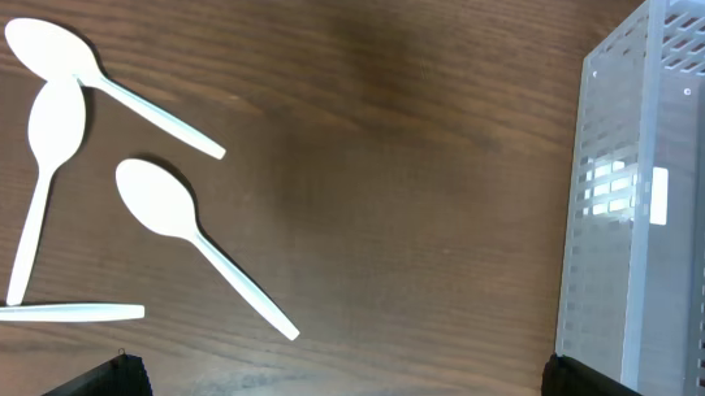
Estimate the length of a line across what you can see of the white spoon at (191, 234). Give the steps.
True size ≈ 17.3 cm
Edge pixels: (120, 163), (294, 337)
Apparent size = √((294 − 120)² + (337 − 163)²) = 246 px
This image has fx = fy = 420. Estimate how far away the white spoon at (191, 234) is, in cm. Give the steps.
Depth = focal length × true size ÷ apparent size = 420 × 17.3 ÷ 246 = 29.5 cm
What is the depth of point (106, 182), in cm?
29.8
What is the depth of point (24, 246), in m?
0.288
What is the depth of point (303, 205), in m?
0.308
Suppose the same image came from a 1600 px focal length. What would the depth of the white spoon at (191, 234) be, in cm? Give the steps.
Depth = focal length × true size ÷ apparent size = 1600 × 17.3 ÷ 246 = 112.5 cm
